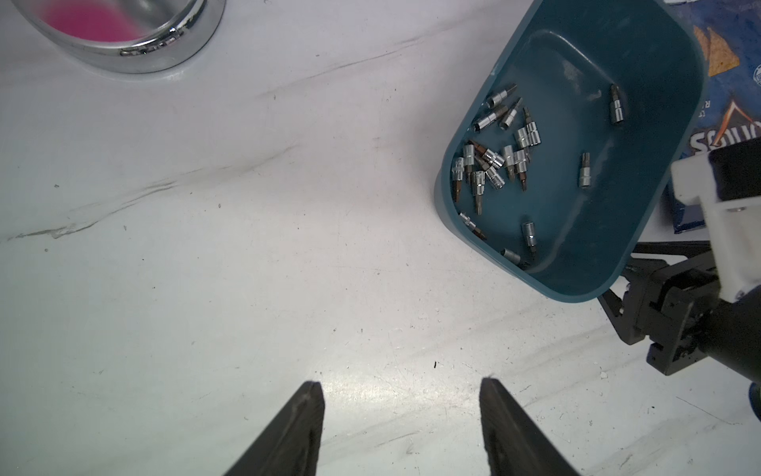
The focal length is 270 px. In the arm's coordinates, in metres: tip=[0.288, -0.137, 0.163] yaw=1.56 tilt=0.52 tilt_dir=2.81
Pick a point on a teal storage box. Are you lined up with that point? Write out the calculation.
Teal storage box: pixel (580, 45)
Going straight down, the gripper lands at: (358, 301)
Error right in the image ≈ 0.222 m
Error up in the image ≈ 0.237 m
Image right, in the arm's axes = (cos(yaw), sin(yaw)) = (cos(1.56), sin(1.56)) = (0.011, 1.000)
Image up, in the arm's axes = (-sin(yaw), cos(yaw)) = (-1.000, 0.011)
Move = error right × image right + error up × image up = 0.222 × (0.011, 1.000) + 0.237 × (-1.000, 0.011) = (-0.235, 0.225) m
Target = tip + move = (0.288, -0.137) + (-0.235, 0.225) = (0.053, 0.088) m
Length of the move = √((-0.235)² + 0.225²) = 0.325 m
Lined up (within 0.02 m)? 0.325 ≥ 0.02, so no
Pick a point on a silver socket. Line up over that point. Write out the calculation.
Silver socket: pixel (585, 172)
Going straight down, the gripper lands at: (358, 301)
Error right in the image ≈ 0.228 m
Error up in the image ≈ 0.116 m
Image right, in the arm's axes = (cos(yaw), sin(yaw)) = (cos(1.56), sin(1.56)) = (0.011, 1.000)
Image up, in the arm's axes = (-sin(yaw), cos(yaw)) = (-1.000, 0.011)
Move = error right × image right + error up × image up = 0.228 × (0.011, 1.000) + 0.116 × (-1.000, 0.011) = (-0.113, 0.229) m
Target = tip + move = (0.288, -0.137) + (-0.113, 0.229) = (0.175, 0.092) m
Length of the move = √((-0.113)² + 0.229²) = 0.255 m
Lined up before the move (within 0.02 m)? 0.255 ≥ 0.02, so no
